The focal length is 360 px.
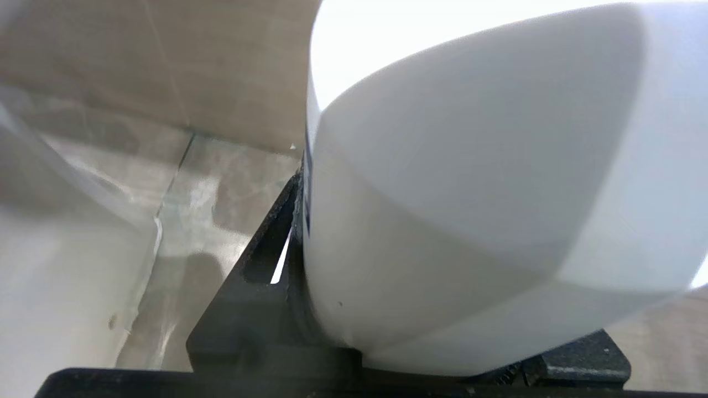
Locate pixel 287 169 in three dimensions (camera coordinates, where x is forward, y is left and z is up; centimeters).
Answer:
(55.6, 10.4, 4.6)

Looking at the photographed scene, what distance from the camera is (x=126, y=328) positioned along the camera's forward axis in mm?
413

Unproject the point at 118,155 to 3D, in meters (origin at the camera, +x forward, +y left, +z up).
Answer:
(0.501, 0.336, 0.062)

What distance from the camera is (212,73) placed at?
16.87 inches

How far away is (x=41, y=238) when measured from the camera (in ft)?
0.936

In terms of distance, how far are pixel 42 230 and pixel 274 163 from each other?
30.5 cm

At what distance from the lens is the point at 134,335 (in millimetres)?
415

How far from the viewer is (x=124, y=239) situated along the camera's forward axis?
1.287 feet

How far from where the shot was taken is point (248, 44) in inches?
15.02

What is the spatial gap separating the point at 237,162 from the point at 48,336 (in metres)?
0.305

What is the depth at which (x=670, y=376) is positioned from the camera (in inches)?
18.21

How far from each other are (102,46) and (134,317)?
1.056 feet

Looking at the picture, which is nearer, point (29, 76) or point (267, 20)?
point (267, 20)

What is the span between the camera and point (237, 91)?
0.450 meters

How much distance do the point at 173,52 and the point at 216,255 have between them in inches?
9.99

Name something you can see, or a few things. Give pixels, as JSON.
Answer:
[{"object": "cleaner", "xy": [470, 193]}]

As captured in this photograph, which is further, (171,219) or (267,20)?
(171,219)
